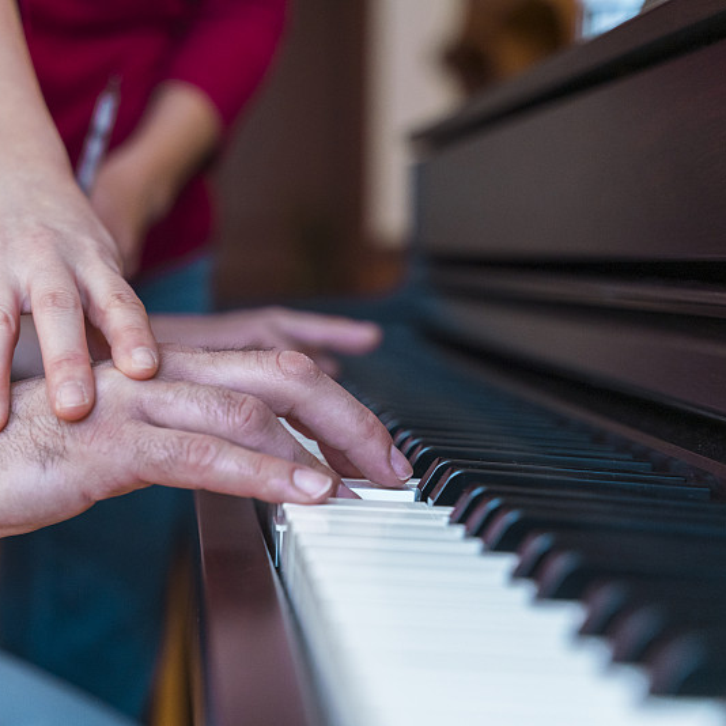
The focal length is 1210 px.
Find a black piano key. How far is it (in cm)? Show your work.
Location: (548, 476)
Edge pixels: (423, 476), (709, 490)
Size in the image = √((709 − 423)² + (490 − 476)²) = 286 px
Physical size ≈ 9.0 cm
Depth = focal length × physical size / size in the image = 1210 × 9.0 / 286 = 38.1 cm
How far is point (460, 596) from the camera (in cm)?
32.1
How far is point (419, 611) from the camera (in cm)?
31.4
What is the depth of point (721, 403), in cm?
40.0
